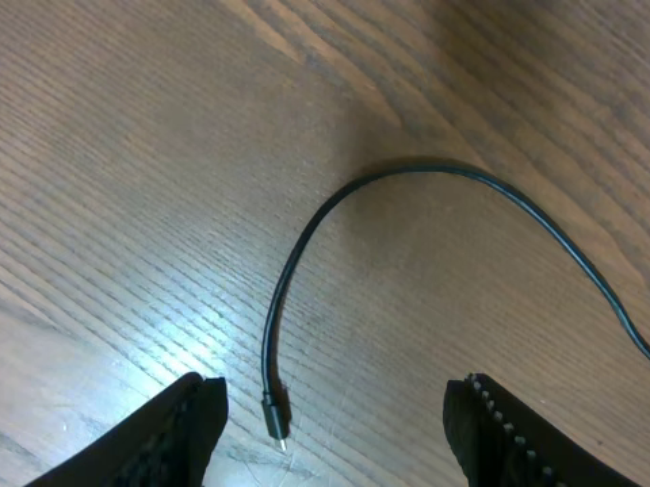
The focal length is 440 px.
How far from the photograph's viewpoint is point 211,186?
224 mm

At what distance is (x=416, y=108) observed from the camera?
0.735 feet

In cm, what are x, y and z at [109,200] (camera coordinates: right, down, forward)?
(-10.8, -2.1, 22.4)

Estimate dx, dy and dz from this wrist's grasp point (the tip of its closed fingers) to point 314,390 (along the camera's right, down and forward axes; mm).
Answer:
(-7, 44, 138)

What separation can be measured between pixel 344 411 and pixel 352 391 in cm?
1.2

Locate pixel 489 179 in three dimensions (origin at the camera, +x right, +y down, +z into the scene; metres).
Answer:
(0.086, -0.033, 0.226)

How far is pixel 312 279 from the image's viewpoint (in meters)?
0.229

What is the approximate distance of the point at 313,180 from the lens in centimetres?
22.5

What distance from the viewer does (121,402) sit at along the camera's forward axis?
0.758ft

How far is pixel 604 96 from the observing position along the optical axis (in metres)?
0.226

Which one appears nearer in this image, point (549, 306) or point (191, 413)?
point (191, 413)

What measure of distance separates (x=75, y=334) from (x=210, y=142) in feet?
0.396

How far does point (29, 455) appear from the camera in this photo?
9.13 inches

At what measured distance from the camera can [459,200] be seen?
8.97 inches

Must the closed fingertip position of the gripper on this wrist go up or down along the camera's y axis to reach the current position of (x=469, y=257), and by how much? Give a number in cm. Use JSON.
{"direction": "up", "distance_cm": 2.6}

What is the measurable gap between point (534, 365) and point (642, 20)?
7.55 inches

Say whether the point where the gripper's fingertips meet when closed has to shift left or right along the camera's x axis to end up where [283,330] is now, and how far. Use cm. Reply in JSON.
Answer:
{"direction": "left", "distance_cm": 2.3}

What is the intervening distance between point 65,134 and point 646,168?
30.2 cm

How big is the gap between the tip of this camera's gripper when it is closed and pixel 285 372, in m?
0.143

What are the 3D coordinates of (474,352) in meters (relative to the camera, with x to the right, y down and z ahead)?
(0.081, 0.059, 0.234)

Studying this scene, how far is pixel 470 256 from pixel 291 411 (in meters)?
0.126

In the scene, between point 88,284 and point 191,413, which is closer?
point 191,413

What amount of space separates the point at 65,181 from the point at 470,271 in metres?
0.212

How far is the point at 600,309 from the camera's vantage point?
234 mm
